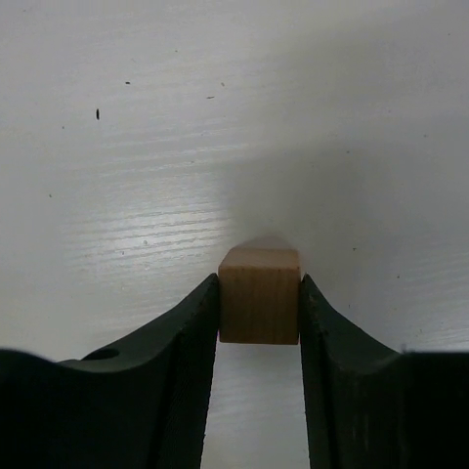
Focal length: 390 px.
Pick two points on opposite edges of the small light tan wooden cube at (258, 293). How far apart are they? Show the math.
Actual size ≈ 3.6 cm
Edges: (257, 343), (260, 250)
Size in pixels = sqrt((260 - 257)^2 + (343 - 250)^2) = 93 px
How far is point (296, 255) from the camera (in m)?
0.15
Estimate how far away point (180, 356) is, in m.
0.08
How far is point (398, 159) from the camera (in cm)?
15.5
